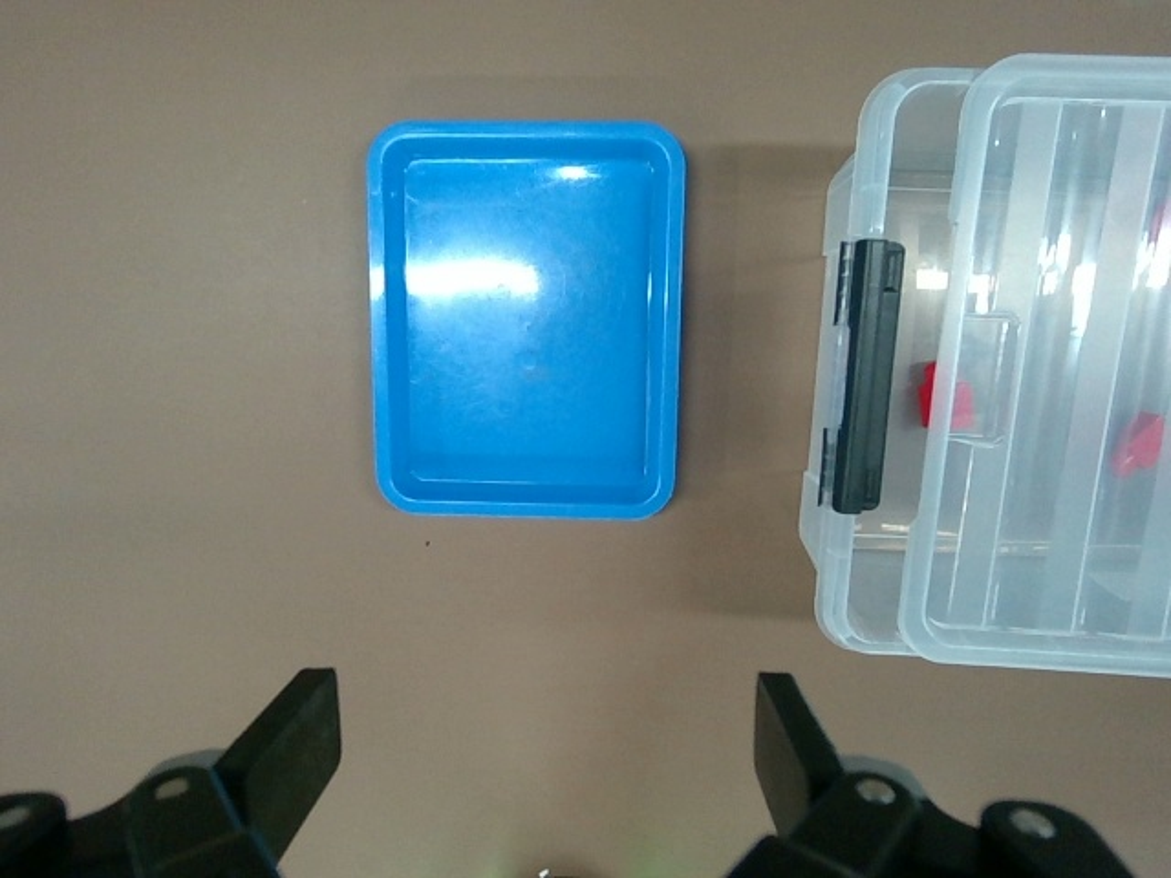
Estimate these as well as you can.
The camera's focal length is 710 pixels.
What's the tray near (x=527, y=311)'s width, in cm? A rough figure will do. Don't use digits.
Twenty-seven centimetres.
